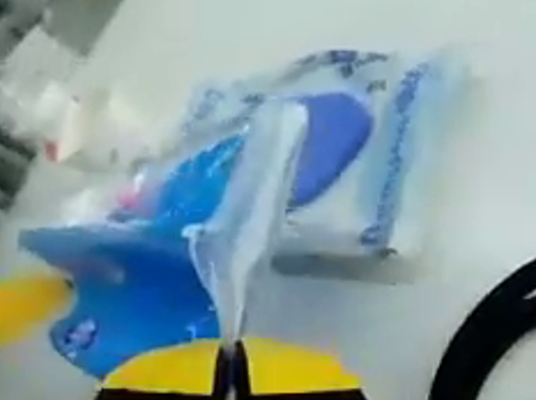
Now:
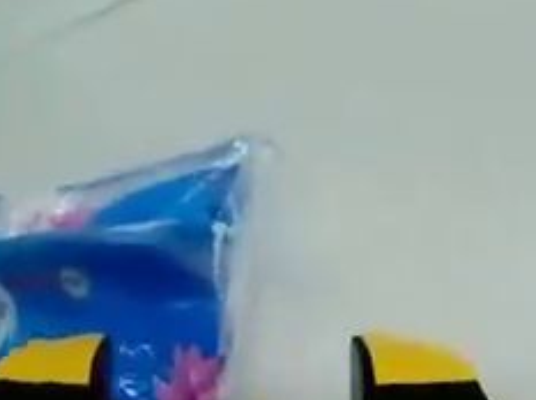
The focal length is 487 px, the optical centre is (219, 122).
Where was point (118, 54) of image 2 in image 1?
out of view
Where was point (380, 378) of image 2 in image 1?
on the gripper
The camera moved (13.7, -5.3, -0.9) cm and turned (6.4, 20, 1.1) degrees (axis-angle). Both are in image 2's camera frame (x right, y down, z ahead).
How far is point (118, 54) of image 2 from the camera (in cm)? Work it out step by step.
In image 1: out of view, so can't triangulate
Depth ~ 32.0 cm
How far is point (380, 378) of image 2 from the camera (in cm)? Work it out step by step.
In image 1: it moves with the camera, so can't triangulate
Depth ~ 8.5 cm
